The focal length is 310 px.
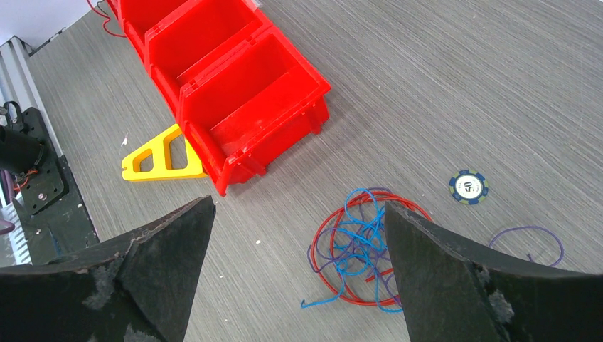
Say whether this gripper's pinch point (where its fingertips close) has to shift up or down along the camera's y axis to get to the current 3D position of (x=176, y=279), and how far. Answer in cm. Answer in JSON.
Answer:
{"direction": "down", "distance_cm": 2.2}

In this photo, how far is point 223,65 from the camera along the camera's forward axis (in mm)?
375

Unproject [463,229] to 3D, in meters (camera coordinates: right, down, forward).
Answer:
(0.175, 0.062, 0.333)

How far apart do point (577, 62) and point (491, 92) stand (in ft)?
0.328

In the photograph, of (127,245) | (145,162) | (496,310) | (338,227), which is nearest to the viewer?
(496,310)

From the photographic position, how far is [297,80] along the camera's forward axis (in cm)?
43.1

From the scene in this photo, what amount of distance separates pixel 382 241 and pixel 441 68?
0.769 ft

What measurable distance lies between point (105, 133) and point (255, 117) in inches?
10.23

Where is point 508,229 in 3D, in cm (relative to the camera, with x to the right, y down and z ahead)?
(21.7, 6.0, 32.3)

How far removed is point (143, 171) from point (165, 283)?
0.399 metres

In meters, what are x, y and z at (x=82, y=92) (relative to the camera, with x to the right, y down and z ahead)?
(-0.388, -0.139, 0.534)

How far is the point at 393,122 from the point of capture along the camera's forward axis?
0.388 m

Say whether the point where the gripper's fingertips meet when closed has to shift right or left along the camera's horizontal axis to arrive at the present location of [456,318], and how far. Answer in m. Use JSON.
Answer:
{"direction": "right", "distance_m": 0.044}

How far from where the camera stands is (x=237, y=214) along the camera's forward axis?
0.398 metres

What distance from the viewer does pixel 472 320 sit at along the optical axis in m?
0.073

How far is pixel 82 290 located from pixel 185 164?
39.6cm

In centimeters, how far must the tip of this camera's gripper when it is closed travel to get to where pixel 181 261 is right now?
5.8

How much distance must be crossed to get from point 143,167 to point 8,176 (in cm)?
26.9

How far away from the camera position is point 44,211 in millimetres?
468

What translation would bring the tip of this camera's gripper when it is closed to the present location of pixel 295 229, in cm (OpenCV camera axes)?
(-0.6, 5.2, 22.6)

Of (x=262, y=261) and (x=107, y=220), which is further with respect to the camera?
(x=107, y=220)

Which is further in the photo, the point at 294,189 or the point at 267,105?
the point at 267,105

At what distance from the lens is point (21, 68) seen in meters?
0.591

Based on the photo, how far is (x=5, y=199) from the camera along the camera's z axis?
1.645ft

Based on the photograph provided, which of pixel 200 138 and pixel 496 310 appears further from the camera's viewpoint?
pixel 200 138

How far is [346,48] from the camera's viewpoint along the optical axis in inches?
17.20

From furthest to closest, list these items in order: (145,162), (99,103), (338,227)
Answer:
(99,103) → (145,162) → (338,227)
